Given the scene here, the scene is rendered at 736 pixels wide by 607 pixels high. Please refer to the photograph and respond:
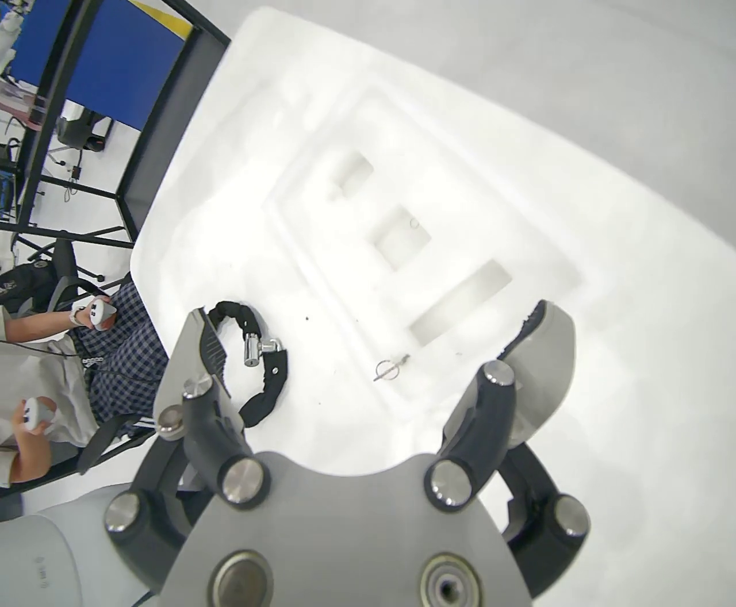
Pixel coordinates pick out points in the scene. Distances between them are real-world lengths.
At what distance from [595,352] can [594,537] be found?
6.22 inches

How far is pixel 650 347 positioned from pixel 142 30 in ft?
7.43

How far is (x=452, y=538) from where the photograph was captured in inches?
1.94

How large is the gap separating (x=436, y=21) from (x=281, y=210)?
41.45 inches

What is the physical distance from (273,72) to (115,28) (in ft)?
5.68

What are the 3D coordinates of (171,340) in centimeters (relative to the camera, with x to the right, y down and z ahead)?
(-34.9, 9.6, 50.8)

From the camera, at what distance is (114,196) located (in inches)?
44.93

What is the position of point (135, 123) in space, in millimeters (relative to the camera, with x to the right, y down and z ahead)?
(-1360, -1020, 1599)

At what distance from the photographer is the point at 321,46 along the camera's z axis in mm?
355

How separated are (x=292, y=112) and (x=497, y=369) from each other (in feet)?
1.40

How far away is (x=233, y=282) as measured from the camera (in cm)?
42.6

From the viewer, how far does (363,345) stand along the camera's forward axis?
12.36 inches

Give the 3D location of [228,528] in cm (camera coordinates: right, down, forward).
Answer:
(-2.5, 4.7, 5.1)

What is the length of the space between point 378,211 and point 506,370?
229 millimetres

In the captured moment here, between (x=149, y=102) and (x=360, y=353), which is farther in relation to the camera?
(x=149, y=102)

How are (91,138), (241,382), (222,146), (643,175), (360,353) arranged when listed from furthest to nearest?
(91,138), (643,175), (222,146), (241,382), (360,353)

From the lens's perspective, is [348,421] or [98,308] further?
[98,308]

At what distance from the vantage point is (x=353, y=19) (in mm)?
1076

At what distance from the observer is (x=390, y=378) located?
29.6cm

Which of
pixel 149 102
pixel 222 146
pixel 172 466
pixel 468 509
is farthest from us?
pixel 149 102

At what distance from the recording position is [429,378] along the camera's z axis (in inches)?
9.44

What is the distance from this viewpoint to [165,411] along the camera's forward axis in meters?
0.08
